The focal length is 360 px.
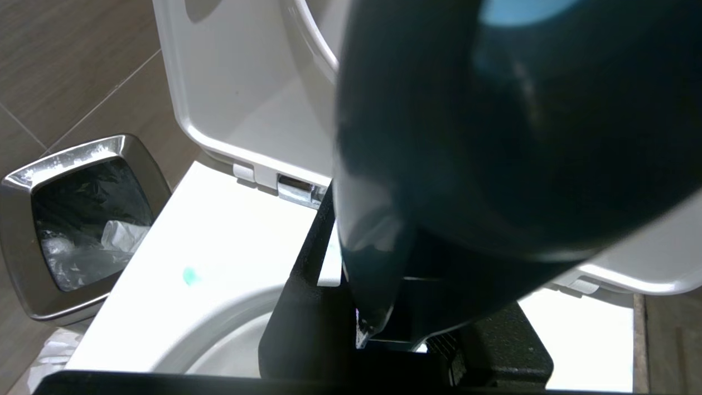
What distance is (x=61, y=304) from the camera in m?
0.387

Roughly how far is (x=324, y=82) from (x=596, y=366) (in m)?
0.287

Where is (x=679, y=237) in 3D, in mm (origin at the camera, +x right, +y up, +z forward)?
(211, -26, 222)

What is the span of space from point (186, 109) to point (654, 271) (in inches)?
14.40

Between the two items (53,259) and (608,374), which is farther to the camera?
(53,259)

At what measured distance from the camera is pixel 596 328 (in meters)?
0.276

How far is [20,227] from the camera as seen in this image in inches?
16.79

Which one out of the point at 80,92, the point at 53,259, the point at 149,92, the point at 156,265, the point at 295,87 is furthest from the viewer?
the point at 149,92

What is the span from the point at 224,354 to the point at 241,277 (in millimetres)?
79

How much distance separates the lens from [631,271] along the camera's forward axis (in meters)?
0.255

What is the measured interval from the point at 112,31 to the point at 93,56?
50 millimetres

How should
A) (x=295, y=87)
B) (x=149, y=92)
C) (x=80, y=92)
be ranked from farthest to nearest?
(x=149, y=92) → (x=80, y=92) → (x=295, y=87)

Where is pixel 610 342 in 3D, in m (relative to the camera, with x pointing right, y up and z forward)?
(0.204, -0.114, 0.273)

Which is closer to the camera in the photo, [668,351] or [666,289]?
[666,289]

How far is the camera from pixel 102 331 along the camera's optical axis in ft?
0.825

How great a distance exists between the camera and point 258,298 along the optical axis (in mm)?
283

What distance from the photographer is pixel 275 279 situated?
10.97 inches

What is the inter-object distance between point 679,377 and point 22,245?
3.255 ft

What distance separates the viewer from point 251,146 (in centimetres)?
27.8

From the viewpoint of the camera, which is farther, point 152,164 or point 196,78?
point 152,164

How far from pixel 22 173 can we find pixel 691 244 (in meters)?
0.695

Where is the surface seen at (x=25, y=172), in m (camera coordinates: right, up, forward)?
(-0.427, 0.033, 0.465)

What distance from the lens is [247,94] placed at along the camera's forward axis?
244mm
